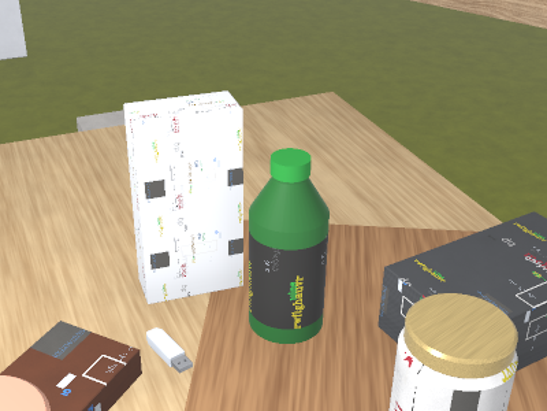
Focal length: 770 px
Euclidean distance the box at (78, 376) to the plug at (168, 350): 76mm
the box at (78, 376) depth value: 545mm
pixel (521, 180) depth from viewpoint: 2504mm
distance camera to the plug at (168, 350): 594mm
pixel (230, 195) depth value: 631mm
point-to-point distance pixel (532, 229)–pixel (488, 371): 237mm
